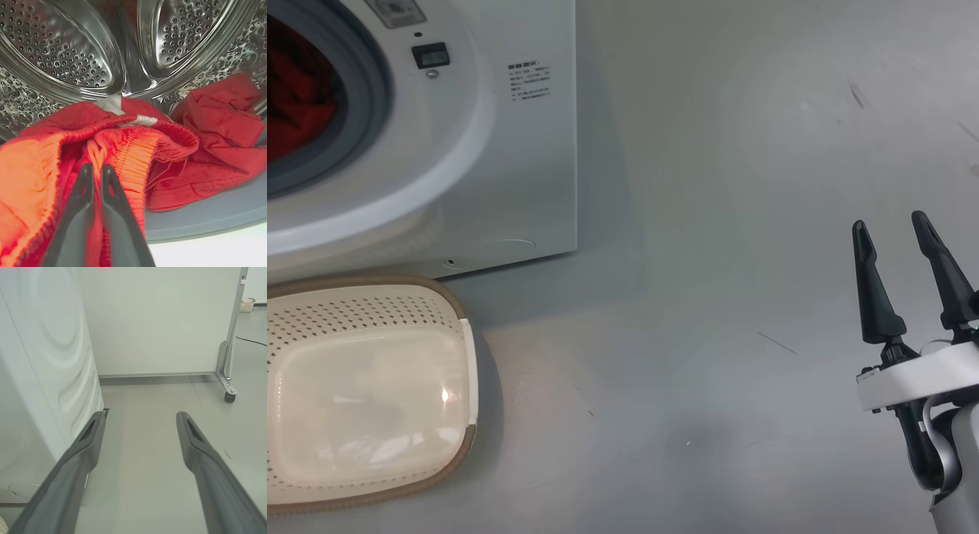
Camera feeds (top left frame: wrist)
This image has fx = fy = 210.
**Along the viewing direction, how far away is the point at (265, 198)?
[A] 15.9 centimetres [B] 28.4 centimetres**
[A]

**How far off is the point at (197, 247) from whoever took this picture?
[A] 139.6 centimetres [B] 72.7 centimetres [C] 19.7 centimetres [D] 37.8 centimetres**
[C]

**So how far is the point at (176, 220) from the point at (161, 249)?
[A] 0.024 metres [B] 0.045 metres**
[B]

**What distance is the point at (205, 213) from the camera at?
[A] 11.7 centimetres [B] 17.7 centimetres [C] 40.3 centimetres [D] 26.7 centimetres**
[B]

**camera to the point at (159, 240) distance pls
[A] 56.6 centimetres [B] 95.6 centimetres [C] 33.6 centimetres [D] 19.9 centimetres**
[D]

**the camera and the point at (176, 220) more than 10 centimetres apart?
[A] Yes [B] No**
[A]

